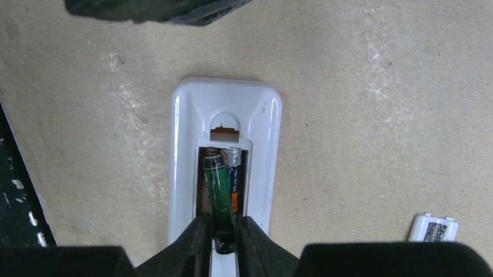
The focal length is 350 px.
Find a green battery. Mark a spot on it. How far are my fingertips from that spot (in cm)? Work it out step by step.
Where the fingertips would meet: at (225, 168), depth ≈ 14.8 cm
Green battery: at (215, 169), depth ≈ 15.1 cm
Forward = object depth − fingertip depth = 15.1 − 14.8 = 0.3 cm
Right of the fingertips ≈ -0.5 cm
Down from the fingertips ≈ 0.1 cm
Straight-line distance = √(forward² + right² + down²) = √(0.3² + (-0.5)² + 0.1²) = 0.6 cm
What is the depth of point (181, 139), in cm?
14.9
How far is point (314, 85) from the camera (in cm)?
16.0
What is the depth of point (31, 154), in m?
0.172
